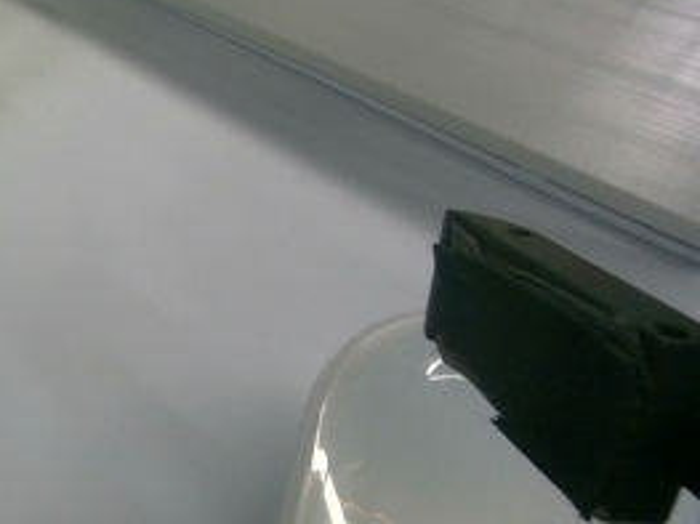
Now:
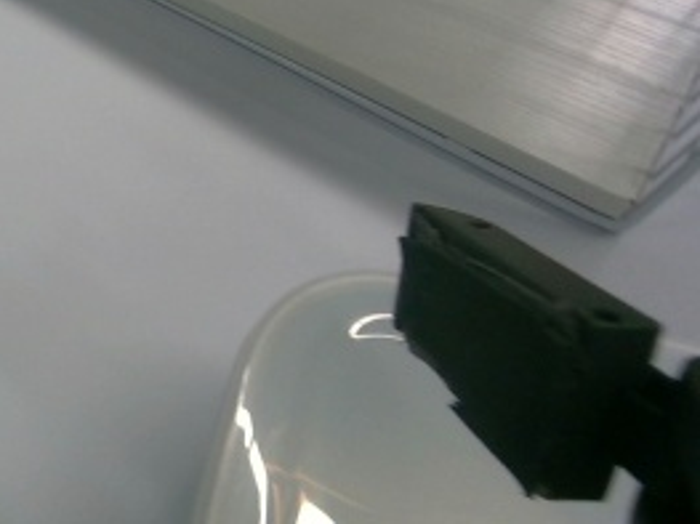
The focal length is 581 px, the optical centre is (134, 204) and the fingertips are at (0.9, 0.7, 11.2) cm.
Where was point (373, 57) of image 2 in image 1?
[438, 84]
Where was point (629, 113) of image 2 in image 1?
out of view
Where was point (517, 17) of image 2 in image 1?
[592, 40]
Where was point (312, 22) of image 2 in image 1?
[374, 50]
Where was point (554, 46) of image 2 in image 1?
[635, 70]
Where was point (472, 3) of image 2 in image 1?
[542, 28]
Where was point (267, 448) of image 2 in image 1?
[341, 482]
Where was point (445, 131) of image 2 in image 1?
[515, 160]
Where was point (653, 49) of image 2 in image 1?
out of view
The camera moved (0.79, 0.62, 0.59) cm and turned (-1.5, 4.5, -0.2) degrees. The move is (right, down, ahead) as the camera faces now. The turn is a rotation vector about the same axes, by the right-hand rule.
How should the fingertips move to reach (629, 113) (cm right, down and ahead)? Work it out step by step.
Same point in image 1: out of view, so can't triangulate
Depth by eye ~ 21.6 cm
Right of the camera ~ 18.6 cm
Down from the camera ~ -3.4 cm
Offset = (right, down, depth) - fingertips = (18.6, -3.4, 21.6) - (0.9, 0.7, 11.2) = (17.7, -4.1, 10.4) cm
Between the fingers? no
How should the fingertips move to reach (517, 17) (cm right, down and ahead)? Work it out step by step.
Same point in image 1: (592, 40)
Lens distortion: small
Corrected for the turn = (592, 40) rotated by (1.5, -4.5, 0.2) degrees = (526, 35)
Shift in y = 35 - 17 = 18 px
Pixels from centre = 35 - 204 = -169 px
Depth = (focal length * move down - pixels from centre * move ahead) / shift = (581 * 0.62 - (-169) * 0.59) / 18 = (360.22 - (-99.71)) / 18 = 459.93 / 18 = 25.6 cm
Right of the camera ~ 17.1 cm
Down from the camera ~ -8.3 cm
Offset = (right, down, depth) - fingertips = (17.1, -8.3, 25.6) - (0.9, 0.7, 11.2) = (16.2, -9.0, 14.4) cm
Between the fingers? no
